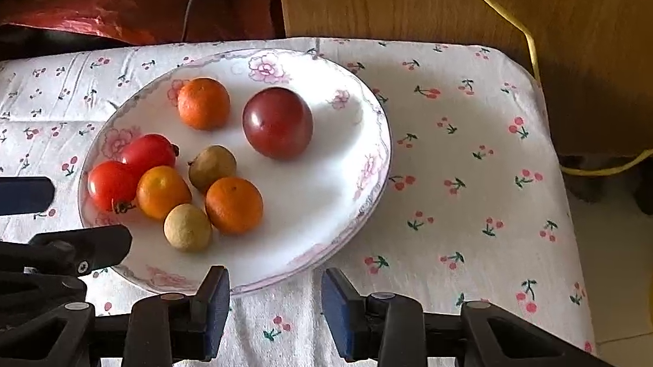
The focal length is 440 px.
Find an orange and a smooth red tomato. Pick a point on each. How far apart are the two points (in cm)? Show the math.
Orange: at (233, 202), depth ≈ 22.5 cm
Smooth red tomato: at (275, 119), depth ≈ 24.5 cm
Gap across the image ≈ 5.0 cm
Depth gap = 24.5 - 22.5 = 2.0 cm
Straight-line distance = √(gap across the image² + depth gap²) = √(5.0² + 2.0²) = 5.4 cm
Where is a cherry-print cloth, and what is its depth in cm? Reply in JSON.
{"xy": [472, 217], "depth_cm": 22.4}
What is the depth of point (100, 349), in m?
0.08
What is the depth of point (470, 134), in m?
0.26
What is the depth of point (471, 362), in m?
0.07
